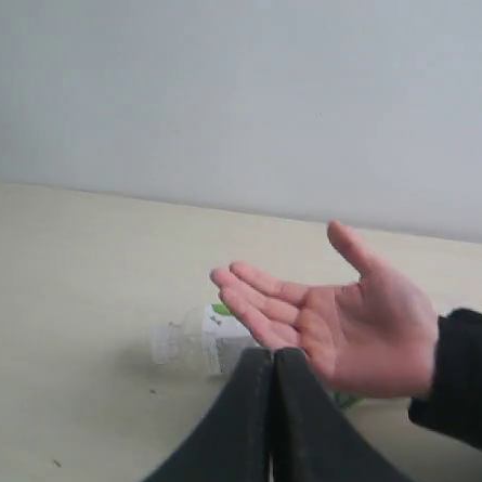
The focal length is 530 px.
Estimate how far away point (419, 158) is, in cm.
73.0
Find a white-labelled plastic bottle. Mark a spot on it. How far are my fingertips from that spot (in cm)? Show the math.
Where the fingertips would meet: at (276, 389), depth ≈ 12.0 cm
White-labelled plastic bottle: at (207, 343), depth ≈ 53.1 cm
Forward = object depth - fingertip depth = 53.1 - 12.0 = 41.1 cm
Right of the fingertips ≈ -6.3 cm
Down from the fingertips ≈ 7.0 cm
Total distance = √(forward² + right² + down²) = √(41.1² + (-6.3)² + 7.0²) = 42.2 cm
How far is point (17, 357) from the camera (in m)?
0.608
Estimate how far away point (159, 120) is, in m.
0.845
